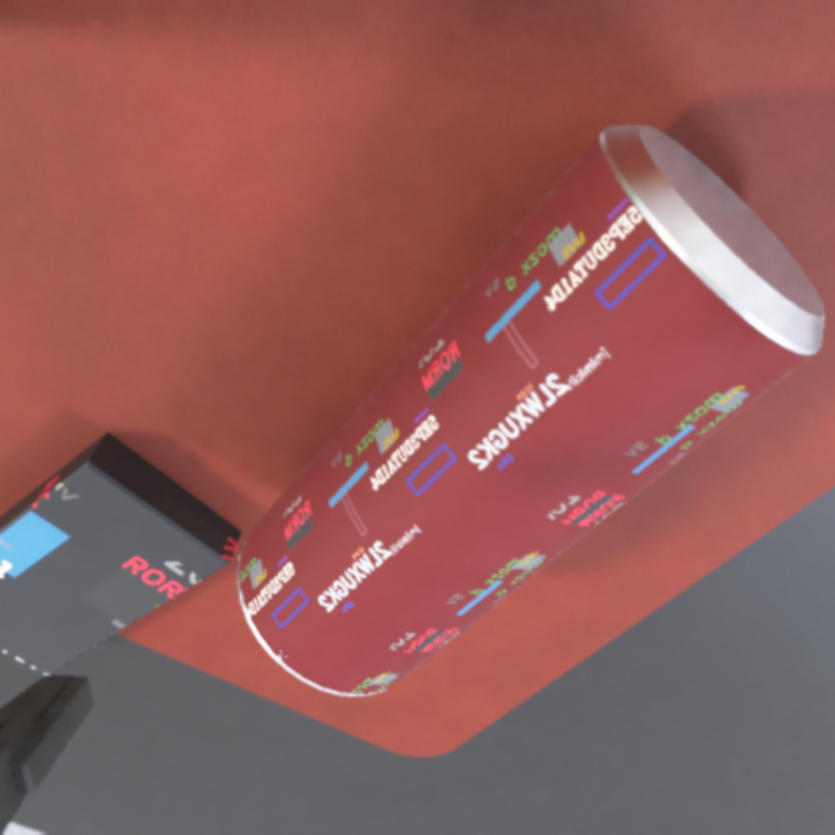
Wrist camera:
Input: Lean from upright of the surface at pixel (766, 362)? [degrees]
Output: 66
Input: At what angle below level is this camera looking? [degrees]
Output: 52
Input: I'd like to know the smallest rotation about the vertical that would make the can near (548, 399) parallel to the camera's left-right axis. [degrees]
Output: 55
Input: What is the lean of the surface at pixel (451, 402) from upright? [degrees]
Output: 39
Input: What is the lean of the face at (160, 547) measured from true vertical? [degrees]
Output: 90
